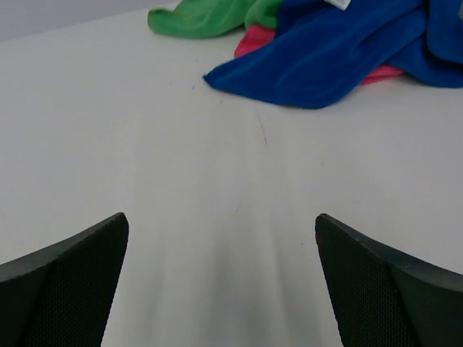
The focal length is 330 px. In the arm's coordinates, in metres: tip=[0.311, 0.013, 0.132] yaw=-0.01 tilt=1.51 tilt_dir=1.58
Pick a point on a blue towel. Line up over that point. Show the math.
Blue towel: pixel (351, 42)
Where the gripper would land: (253, 300)
Error right in the picture: about 0.116 m
Error up in the picture: about 0.220 m
Picture right, in the arm's axes = (cos(yaw), sin(yaw)) = (cos(-0.01), sin(-0.01)) = (1.000, -0.010)
Picture up, in the arm's axes = (-sin(yaw), cos(yaw)) = (0.010, 1.000)
Move = error right * picture right + error up * picture up = 0.116 * (1.000, -0.010) + 0.220 * (0.010, 1.000) = (0.118, 0.219) m
Target = tip + move = (0.311, 0.013) + (0.118, 0.219) = (0.429, 0.232) m
Distance to move = sqrt(0.118^2 + 0.219^2) = 0.249 m
Lined up already (within 0.02 m)? 0.249 >= 0.02, so no
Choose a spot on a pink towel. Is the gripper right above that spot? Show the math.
Pink towel: pixel (255, 41)
Where the gripper would land: (253, 300)
Error right in the picture: about 0.024 m
Error up in the picture: about 0.303 m
Picture right, in the arm's axes = (cos(yaw), sin(yaw)) = (cos(-0.01), sin(-0.01)) = (1.000, -0.010)
Picture up, in the arm's axes = (-sin(yaw), cos(yaw)) = (0.010, 1.000)
Move = error right * picture right + error up * picture up = 0.024 * (1.000, -0.010) + 0.303 * (0.010, 1.000) = (0.027, 0.303) m
Target = tip + move = (0.311, 0.013) + (0.027, 0.303) = (0.338, 0.316) m
Distance to move = sqrt(0.027^2 + 0.303^2) = 0.304 m
Lined up (within 0.02 m)? 0.304 >= 0.02, so no
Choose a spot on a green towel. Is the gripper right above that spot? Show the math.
Green towel: pixel (209, 10)
Where the gripper would land: (253, 300)
Error right in the picture: about -0.036 m
Error up in the picture: about 0.396 m
Picture right, in the arm's axes = (cos(yaw), sin(yaw)) = (cos(-0.01), sin(-0.01)) = (1.000, -0.010)
Picture up, in the arm's axes = (-sin(yaw), cos(yaw)) = (0.010, 1.000)
Move = error right * picture right + error up * picture up = -0.036 * (1.000, -0.010) + 0.396 * (0.010, 1.000) = (-0.032, 0.396) m
Target = tip + move = (0.311, 0.013) + (-0.032, 0.396) = (0.279, 0.409) m
Distance to move = sqrt((-0.032)^2 + 0.396^2) = 0.397 m
Lined up (within 0.02 m)? 0.397 >= 0.02, so no
